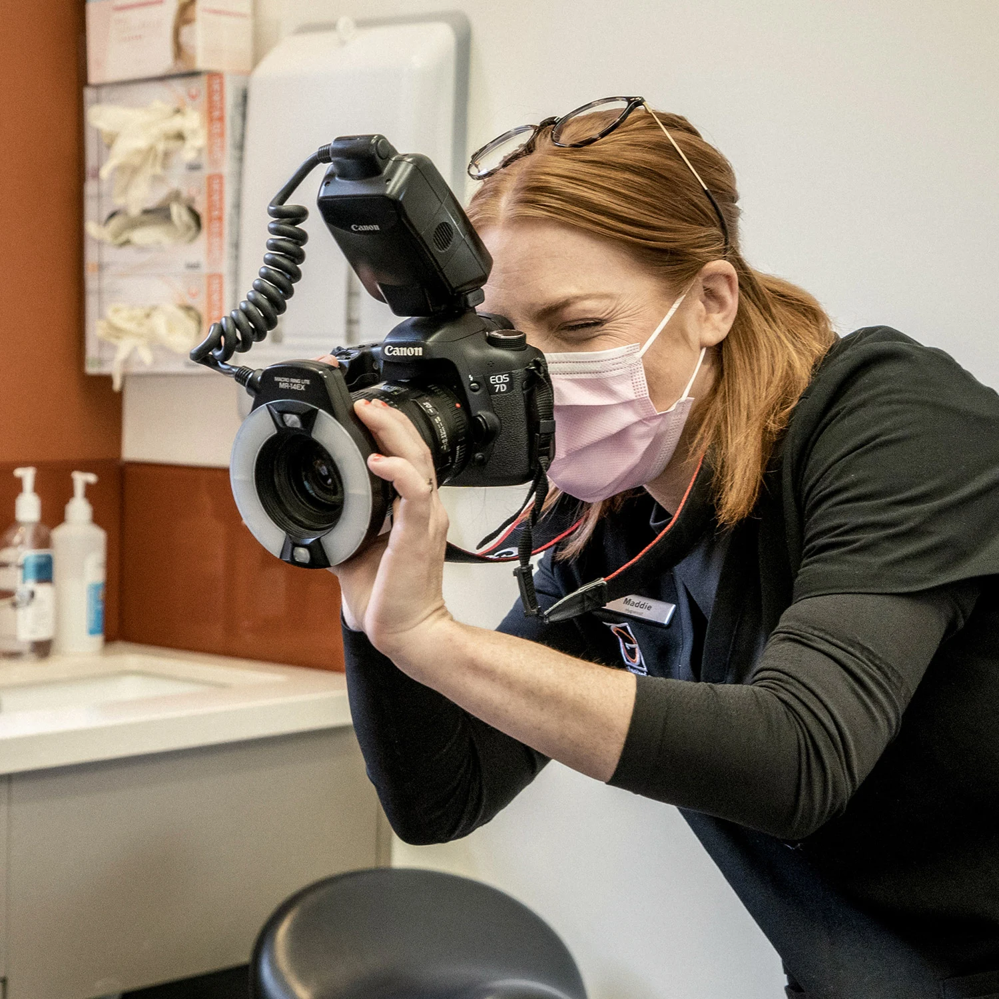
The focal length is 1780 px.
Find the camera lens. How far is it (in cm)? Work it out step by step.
Pixel: (431, 421)
Opposite edges: (391, 381), (467, 457)
Apparent size = sqrt((467 - 391)^2 + (457 - 381)^2) = 107 px
True size: about 6.7 cm
Depth = focal length * true size / apparent size = 1780 * 6.7 / 107 = 111.5 cm
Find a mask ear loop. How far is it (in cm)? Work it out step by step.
Pixel: (661, 329)
Opposite edges: (681, 401), (683, 289)
Apparent size = sqrt((683 - 681)^2 + (401 - 289)^2) = 112 px
True size: about 7.8 cm
Depth = focal length * true size / apparent size = 1780 * 7.8 / 112 = 124.0 cm
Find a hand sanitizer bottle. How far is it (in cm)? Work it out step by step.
Pixel: (80, 573)
Opposite edges: (78, 651), (80, 471)
Apparent size = sqrt((80 - 78)^2 + (651 - 471)^2) = 180 px
True size: about 19.7 cm
Depth = focal length * true size / apparent size = 1780 * 19.7 / 180 = 194.8 cm
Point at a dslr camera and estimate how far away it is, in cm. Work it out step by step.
Pixel: (403, 369)
Opposite edges: (335, 563), (421, 156)
Apparent size = sqrt((421 - 335)^2 + (563 - 156)^2) = 416 px
True size: about 26.5 cm
Depth = focal length * true size / apparent size = 1780 * 26.5 / 416 = 113.4 cm
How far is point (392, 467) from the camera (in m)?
1.02
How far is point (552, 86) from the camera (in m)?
1.74
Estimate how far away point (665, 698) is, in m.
1.01
